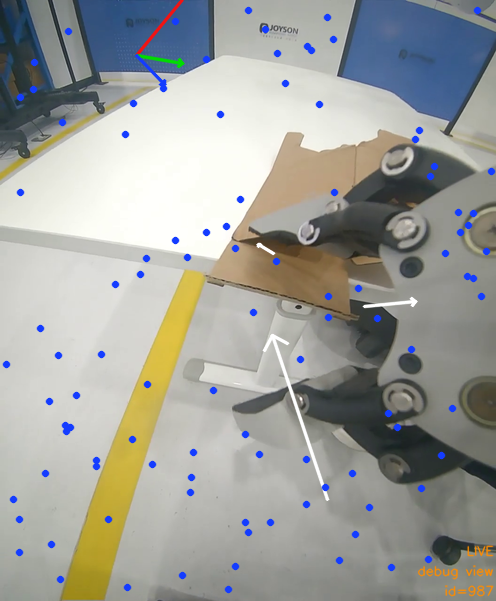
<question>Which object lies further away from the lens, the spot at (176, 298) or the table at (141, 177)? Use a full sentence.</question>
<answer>Ranking the spot at (176, 298) and the table at (141, 177) by depth, the farther comes out as the spot at (176, 298).</answer>
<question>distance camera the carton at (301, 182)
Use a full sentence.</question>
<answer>From the viewpoint of this photo, the carton at (301, 182) is 0.19 meters away.</answer>
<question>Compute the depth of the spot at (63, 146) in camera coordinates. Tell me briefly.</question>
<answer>The depth of the spot at (63, 146) is 0.21 meters.</answer>
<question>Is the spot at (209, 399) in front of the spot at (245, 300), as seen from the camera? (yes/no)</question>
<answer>yes</answer>
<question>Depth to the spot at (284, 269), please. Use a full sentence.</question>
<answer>The photo places the spot at (284, 269) at a depth of 0.14 meters.</answer>
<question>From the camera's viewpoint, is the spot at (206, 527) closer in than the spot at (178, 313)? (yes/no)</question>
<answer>yes</answer>
